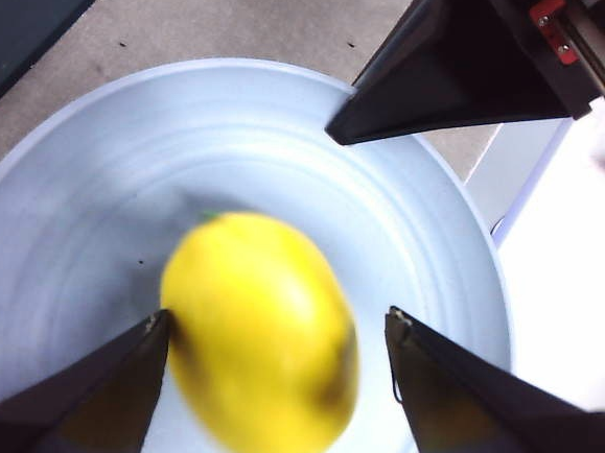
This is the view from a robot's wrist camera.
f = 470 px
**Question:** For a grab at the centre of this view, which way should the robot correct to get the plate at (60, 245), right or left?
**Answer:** Left.

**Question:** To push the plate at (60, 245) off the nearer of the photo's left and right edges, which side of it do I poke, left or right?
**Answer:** Right.

